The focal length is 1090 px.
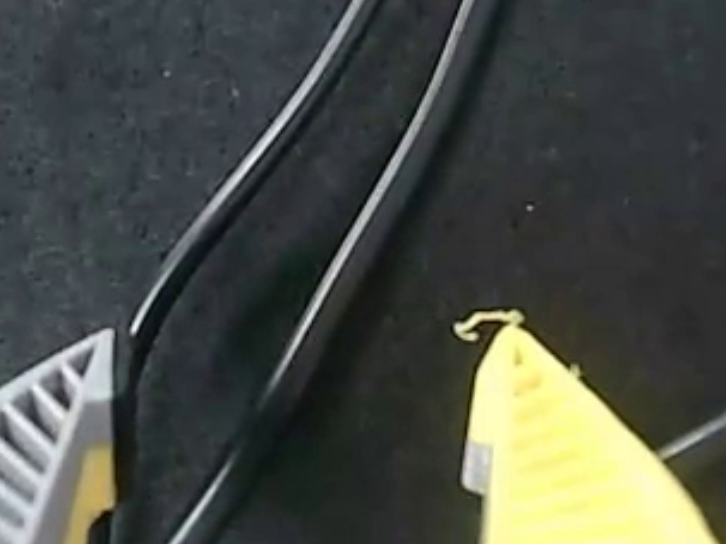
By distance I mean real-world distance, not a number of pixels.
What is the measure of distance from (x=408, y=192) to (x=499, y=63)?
0.065 ft

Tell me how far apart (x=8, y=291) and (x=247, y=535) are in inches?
1.82

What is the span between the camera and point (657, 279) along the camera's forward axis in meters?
0.138

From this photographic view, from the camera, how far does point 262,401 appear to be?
0.466 ft

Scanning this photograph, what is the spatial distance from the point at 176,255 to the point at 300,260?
0.053ft

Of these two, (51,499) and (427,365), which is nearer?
(51,499)

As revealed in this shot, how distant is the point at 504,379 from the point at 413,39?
0.155 feet

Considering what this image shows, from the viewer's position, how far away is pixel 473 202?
0.140 meters

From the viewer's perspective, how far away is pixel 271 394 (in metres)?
0.142

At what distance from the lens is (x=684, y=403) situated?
0.451ft

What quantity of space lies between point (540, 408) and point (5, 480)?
0.176ft

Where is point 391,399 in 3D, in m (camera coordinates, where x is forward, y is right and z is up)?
(0.141, 0.003, -0.016)

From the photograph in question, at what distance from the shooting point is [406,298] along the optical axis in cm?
14.1

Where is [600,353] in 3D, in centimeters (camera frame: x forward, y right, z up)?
(13.8, 2.8, -1.0)

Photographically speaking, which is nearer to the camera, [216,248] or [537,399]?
[537,399]

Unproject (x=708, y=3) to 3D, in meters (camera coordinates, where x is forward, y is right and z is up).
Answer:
(0.139, 0.041, 0.033)

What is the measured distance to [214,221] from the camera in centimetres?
13.8

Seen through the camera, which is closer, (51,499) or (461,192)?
(51,499)

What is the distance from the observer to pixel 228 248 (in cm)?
14.3

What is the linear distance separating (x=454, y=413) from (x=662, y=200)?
3.6 centimetres

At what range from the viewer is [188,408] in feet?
0.470
